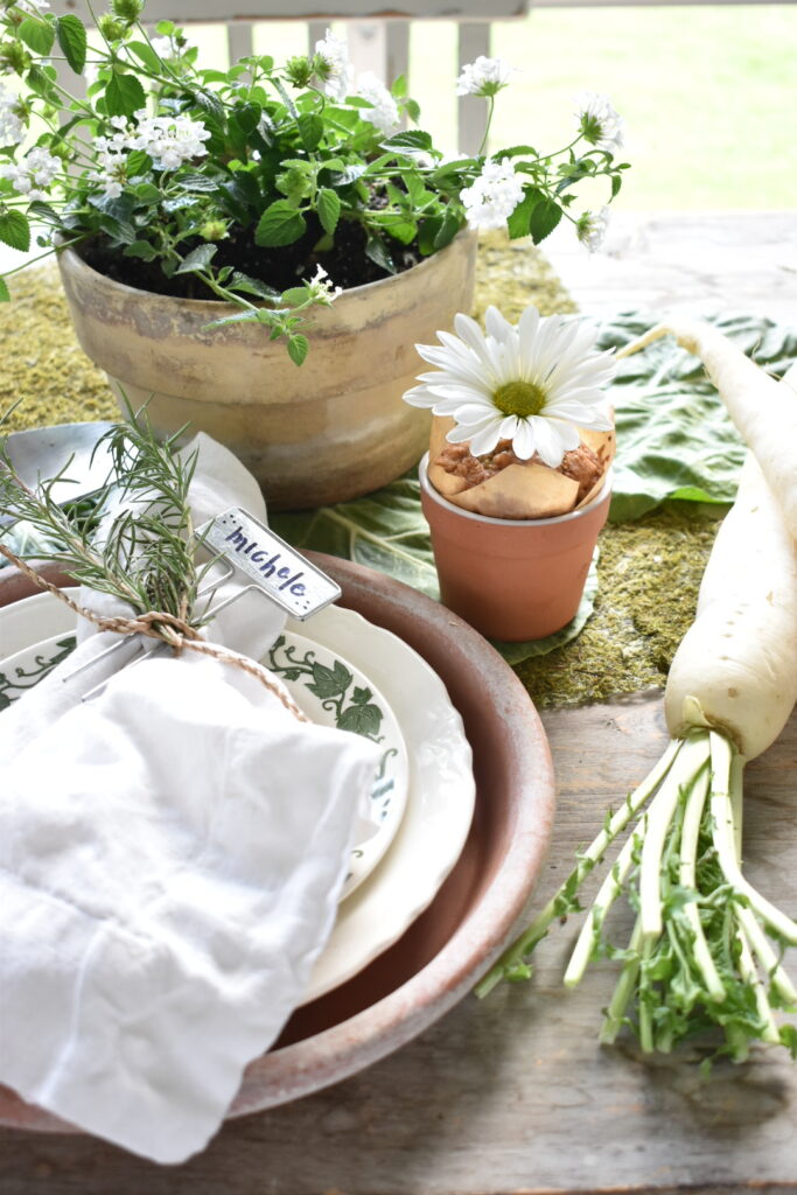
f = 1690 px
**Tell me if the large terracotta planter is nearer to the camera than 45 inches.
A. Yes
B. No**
A

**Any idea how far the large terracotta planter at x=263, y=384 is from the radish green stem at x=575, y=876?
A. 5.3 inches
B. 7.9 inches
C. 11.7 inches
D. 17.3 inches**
C

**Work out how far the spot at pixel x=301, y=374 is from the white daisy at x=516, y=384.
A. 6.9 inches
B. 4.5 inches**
B

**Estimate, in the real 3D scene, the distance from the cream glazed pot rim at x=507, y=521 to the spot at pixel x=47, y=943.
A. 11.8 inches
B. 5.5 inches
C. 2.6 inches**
A

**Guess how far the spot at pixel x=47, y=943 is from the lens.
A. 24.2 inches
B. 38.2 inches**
A

